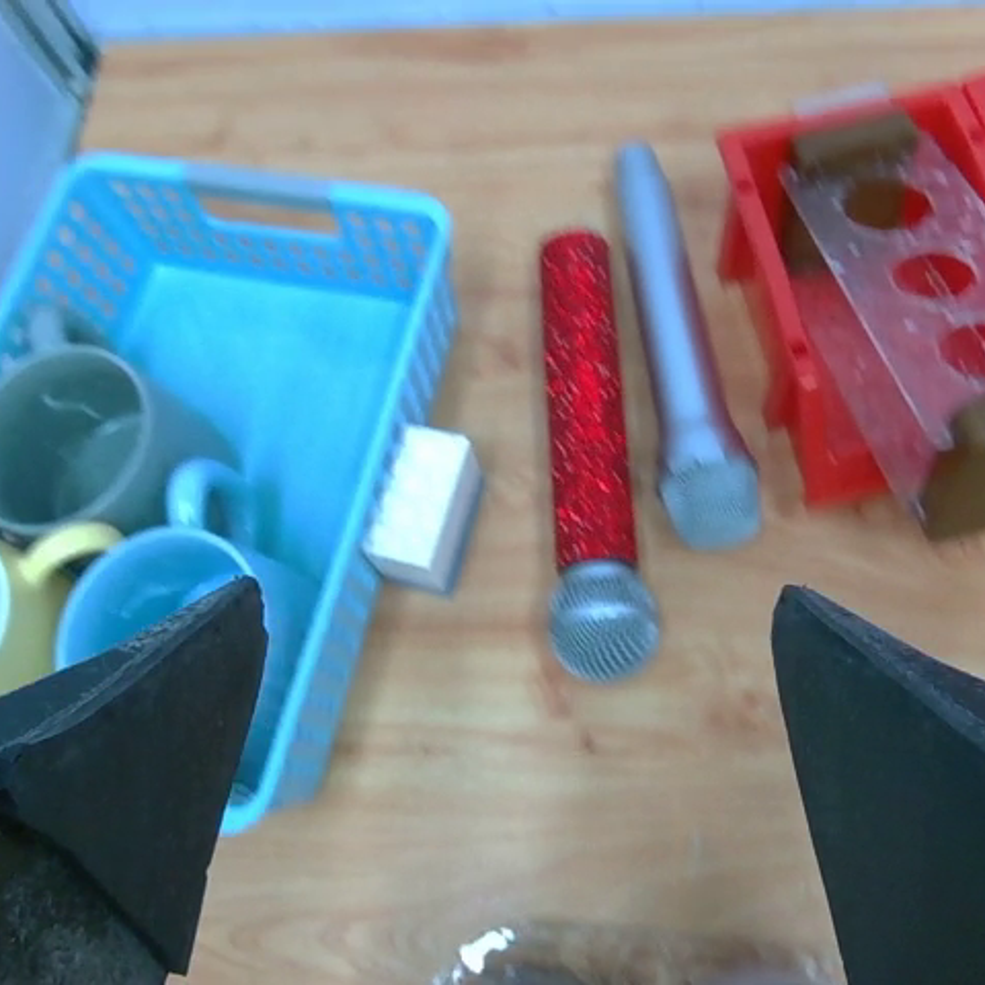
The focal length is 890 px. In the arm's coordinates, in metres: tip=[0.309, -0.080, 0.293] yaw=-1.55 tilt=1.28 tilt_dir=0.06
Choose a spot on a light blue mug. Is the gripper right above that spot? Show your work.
Light blue mug: pixel (175, 563)
Spot straight below the gripper: (587, 765)
Offset right in the image ≈ -0.175 m
Offset up in the image ≈ 0.078 m
Image right, in the arm's axes = (cos(yaw), sin(yaw)) = (cos(-1.55), sin(-1.55)) = (0.021, -1.000)
Image up, in the arm's axes = (-sin(yaw), cos(yaw)) = (1.000, 0.021)
Move = offset right × image right + offset up × image up = -0.175 × (0.021, -1.000) + 0.078 × (1.000, 0.021) = (0.074, 0.177) m
Goal = tip + move = (0.309, -0.080) + (0.074, 0.177) = (0.383, 0.097) m
Distance to move = √(0.074² + 0.177²) = 0.192 m
Lined up (within 0.02 m)? 0.192 ≥ 0.02, so no
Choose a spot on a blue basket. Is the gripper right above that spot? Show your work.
Blue basket: pixel (265, 312)
Spot straight below the gripper: (587, 765)
Offset right in the image ≈ -0.182 m
Offset up in the image ≈ 0.249 m
Image right, in the arm's axes = (cos(yaw), sin(yaw)) = (cos(-1.55), sin(-1.55)) = (0.021, -1.000)
Image up, in the arm's axes = (-sin(yaw), cos(yaw)) = (1.000, 0.021)
Move = offset right × image right + offset up × image up = -0.182 × (0.021, -1.000) + 0.249 × (1.000, 0.021) = (0.245, 0.187) m
Goal = tip + move = (0.309, -0.080) + (0.245, 0.187) = (0.554, 0.107) m
Distance to move = √(0.245² + 0.187²) = 0.308 m
Lined up (within 0.02 m)? 0.308 ≥ 0.02, so no
